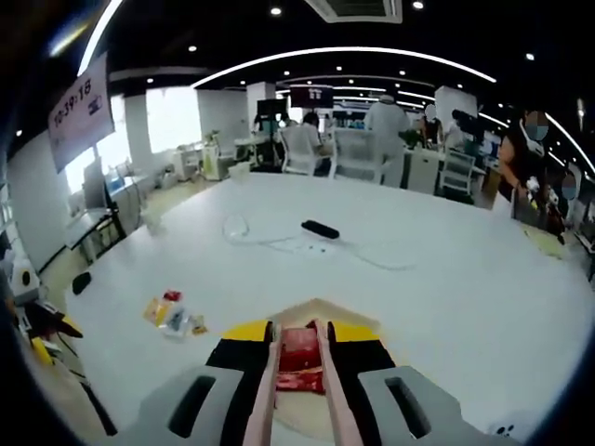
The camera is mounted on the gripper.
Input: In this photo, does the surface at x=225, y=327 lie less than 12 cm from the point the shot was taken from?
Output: No.
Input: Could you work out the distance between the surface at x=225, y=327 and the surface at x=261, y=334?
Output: Straight line: 26.4 cm.
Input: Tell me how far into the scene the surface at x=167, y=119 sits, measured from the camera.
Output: About 359.5 cm.
